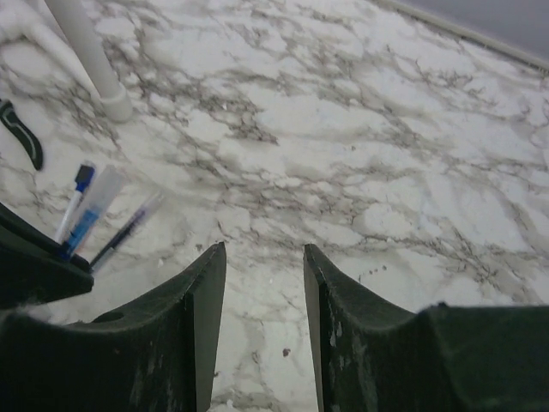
<question>you're the gripper. is the pen @ column 151, row 205 less than 10 centimetres from your fingertips? (yes/no)</question>
<answer>no</answer>
<question>How much does the wrist need to advance for the fingertips to be even with the white pipe @ column 81, row 26? Answer in a sentence.</question>
<answer>It's 23.5 centimetres.</answer>
<question>What lateral offset separates the white pipe @ column 81, row 26 from the gripper's fingertips? Tell me briefly.</question>
<answer>Estimate: 16.8 centimetres left.</answer>
